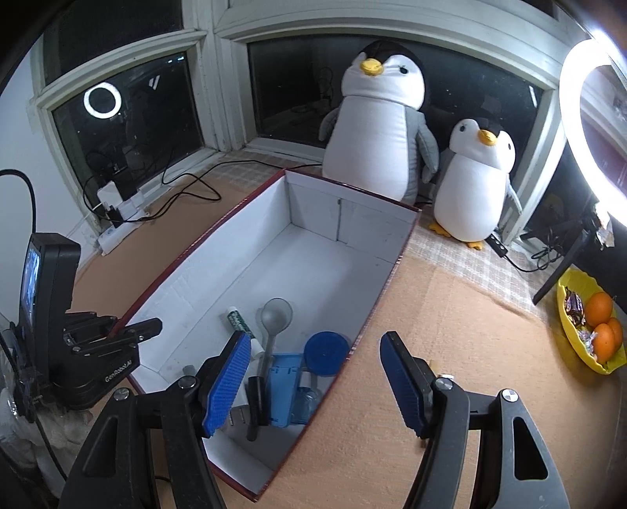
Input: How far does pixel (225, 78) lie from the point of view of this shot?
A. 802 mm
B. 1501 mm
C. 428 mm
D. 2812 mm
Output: C
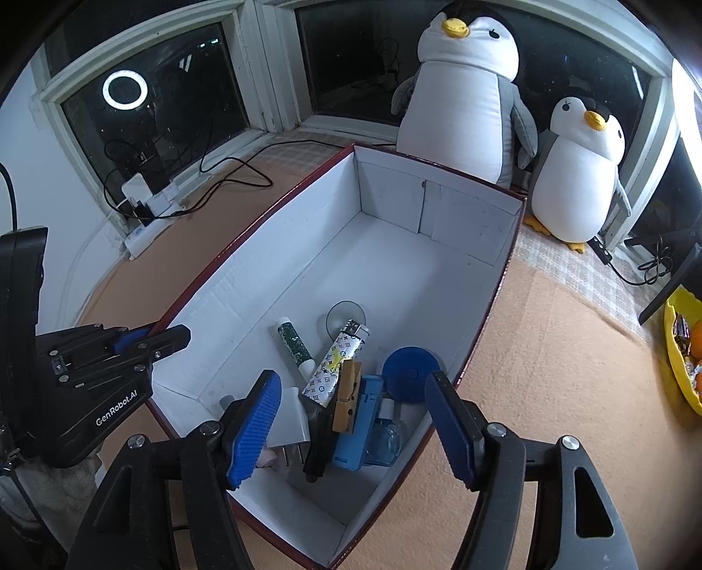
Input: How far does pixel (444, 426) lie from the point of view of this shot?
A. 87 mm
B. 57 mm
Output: A
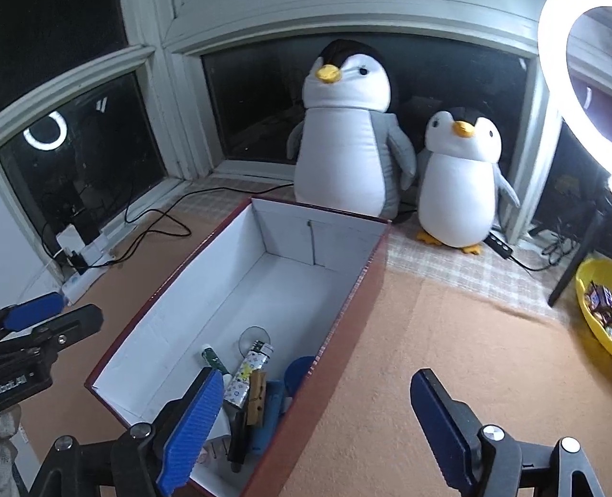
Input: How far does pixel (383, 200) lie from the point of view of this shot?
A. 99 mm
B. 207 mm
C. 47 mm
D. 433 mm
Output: D
